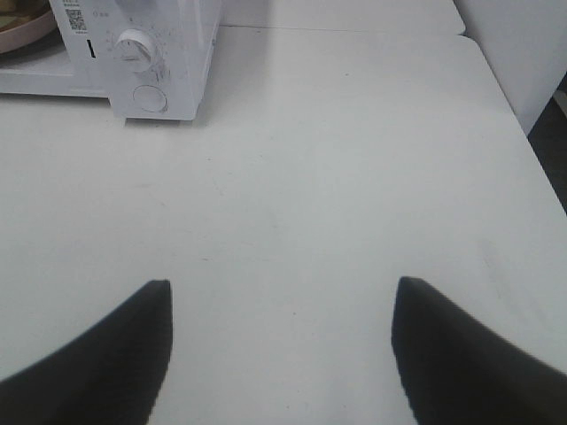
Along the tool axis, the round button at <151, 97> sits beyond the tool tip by 39.8 centimeters.
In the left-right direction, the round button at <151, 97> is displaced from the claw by 13.7 centimeters left.
